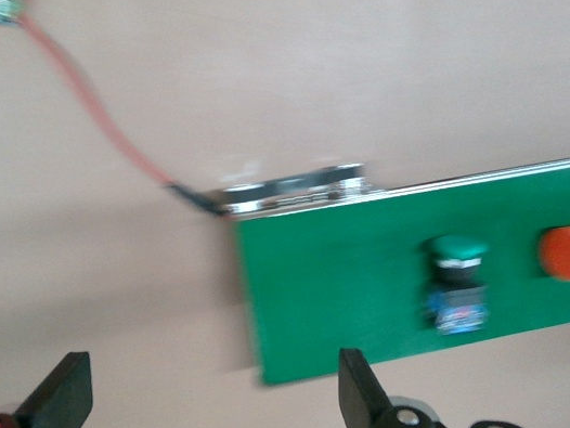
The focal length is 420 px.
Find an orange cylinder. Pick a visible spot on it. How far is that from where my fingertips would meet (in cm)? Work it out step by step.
Where the fingertips would meet: at (217, 359), depth: about 16.4 cm
Orange cylinder: at (564, 244), depth: about 35.6 cm
Ahead = object depth - fingertip depth = 35.6 - 16.4 = 19.2 cm
Right of the fingertips: about 28.4 cm
Down from the fingertips: about -2.5 cm
Straight-line distance = sqrt(ahead^2 + right^2 + down^2) = sqrt(19.2^2 + 28.4^2 + (-2.5)^2) = 34.4 cm
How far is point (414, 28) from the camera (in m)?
0.396
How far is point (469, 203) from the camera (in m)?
0.358
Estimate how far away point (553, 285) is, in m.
0.378
